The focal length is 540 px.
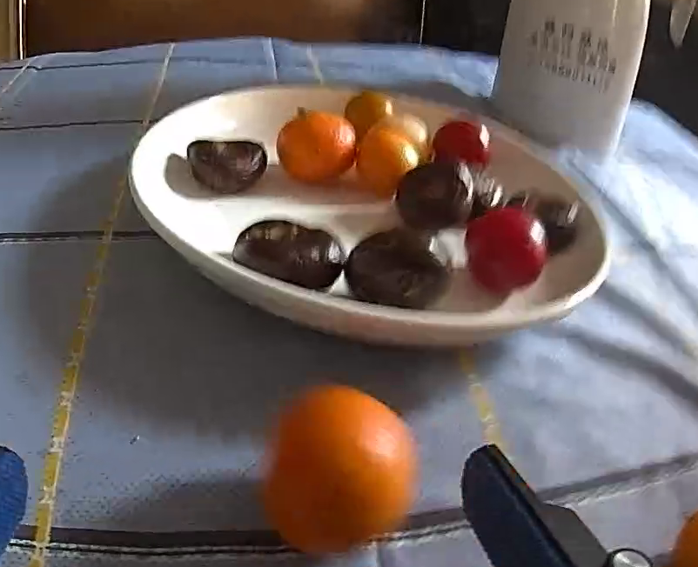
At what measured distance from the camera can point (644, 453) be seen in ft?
0.64

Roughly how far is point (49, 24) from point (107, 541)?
113.5cm

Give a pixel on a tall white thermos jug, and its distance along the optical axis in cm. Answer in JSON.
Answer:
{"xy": [578, 19], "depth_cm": 39.3}

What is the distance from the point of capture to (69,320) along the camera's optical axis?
0.661 feet

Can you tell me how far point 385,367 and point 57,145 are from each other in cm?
27.9

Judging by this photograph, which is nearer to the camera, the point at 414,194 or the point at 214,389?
the point at 214,389

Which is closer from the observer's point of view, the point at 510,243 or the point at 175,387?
the point at 175,387

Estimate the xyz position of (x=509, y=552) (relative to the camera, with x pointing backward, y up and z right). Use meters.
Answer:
(-0.090, -0.050, 0.033)

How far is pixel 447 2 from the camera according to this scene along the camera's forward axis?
106.8cm

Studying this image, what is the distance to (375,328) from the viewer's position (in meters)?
0.18

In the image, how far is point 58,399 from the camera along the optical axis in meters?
0.17

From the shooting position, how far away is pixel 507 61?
0.46 m

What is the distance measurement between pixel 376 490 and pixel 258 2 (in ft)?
3.70

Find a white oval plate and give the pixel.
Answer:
(426, 316)

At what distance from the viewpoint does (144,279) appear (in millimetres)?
229

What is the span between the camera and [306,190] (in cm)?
30.0

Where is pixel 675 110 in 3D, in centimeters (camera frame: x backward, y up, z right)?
(-129.4, 49.6, 97.8)

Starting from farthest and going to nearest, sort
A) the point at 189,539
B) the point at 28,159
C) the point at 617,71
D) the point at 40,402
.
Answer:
the point at 617,71 > the point at 28,159 > the point at 40,402 > the point at 189,539

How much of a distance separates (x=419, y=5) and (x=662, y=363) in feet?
3.62
